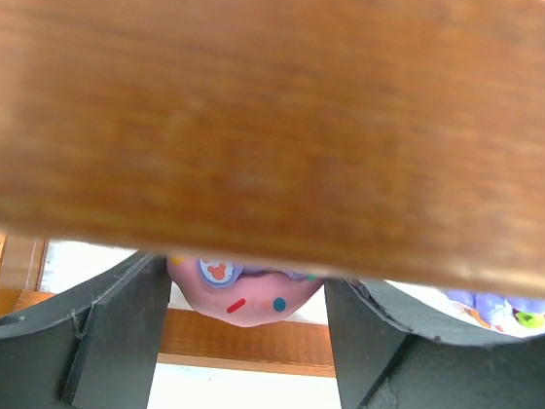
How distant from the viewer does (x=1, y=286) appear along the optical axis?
0.396ft

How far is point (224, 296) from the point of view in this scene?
0.112 meters

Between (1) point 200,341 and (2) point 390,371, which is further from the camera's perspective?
(1) point 200,341

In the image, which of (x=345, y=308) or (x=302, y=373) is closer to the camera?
(x=345, y=308)

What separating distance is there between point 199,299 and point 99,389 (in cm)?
5.8

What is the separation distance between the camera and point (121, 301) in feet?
0.287

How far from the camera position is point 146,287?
94 millimetres

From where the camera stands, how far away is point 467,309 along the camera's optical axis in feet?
0.615

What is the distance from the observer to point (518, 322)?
6.66 inches

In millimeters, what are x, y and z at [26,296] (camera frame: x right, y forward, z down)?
(-91, 137, 34)

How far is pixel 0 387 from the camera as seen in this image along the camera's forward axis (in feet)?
0.126

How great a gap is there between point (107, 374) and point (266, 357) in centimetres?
10.0

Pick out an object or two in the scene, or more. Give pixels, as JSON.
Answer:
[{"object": "pink figurine", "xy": [242, 296]}, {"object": "wooden rail", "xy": [242, 116]}]

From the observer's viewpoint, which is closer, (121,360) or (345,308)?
(121,360)

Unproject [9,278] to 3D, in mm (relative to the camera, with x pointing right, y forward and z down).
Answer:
(-89, 125, 25)

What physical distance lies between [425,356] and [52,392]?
0.046 metres

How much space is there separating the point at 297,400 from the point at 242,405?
0.082ft

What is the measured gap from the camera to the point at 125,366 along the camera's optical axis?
63 mm
